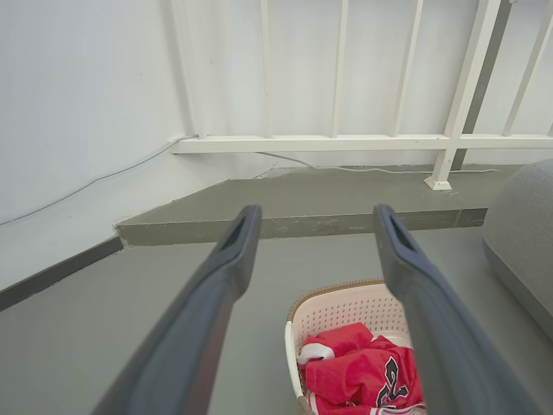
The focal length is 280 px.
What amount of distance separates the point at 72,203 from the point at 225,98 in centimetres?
50.4

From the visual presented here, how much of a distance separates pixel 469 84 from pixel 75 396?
120.0 cm

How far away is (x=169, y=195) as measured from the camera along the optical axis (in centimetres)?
89.9

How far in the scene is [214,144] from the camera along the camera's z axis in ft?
2.754

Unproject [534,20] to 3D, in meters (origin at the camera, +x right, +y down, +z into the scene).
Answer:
(0.887, -0.647, 0.811)

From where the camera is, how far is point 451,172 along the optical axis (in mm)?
1057

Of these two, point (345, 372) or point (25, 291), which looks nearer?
point (345, 372)

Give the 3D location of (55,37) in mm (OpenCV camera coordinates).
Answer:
(-438, -336, 564)

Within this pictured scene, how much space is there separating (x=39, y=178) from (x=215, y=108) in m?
0.475

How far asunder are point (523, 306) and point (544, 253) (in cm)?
16.7

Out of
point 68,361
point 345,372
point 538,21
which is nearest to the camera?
point 345,372

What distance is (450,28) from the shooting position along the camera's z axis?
35.00 inches

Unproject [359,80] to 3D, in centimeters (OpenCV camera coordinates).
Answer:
(30.7, -47.2, 99.1)

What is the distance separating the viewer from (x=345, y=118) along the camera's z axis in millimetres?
1063

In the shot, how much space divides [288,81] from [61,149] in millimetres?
695

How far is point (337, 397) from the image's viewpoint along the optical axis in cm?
41.3

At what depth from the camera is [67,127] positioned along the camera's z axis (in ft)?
2.106

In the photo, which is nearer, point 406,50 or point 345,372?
point 345,372

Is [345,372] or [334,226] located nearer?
[345,372]

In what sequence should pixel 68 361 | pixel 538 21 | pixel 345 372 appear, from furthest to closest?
pixel 538 21
pixel 68 361
pixel 345 372

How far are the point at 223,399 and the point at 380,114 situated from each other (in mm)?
1031

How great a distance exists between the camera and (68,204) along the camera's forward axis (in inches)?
27.82

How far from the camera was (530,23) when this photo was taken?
2.690ft
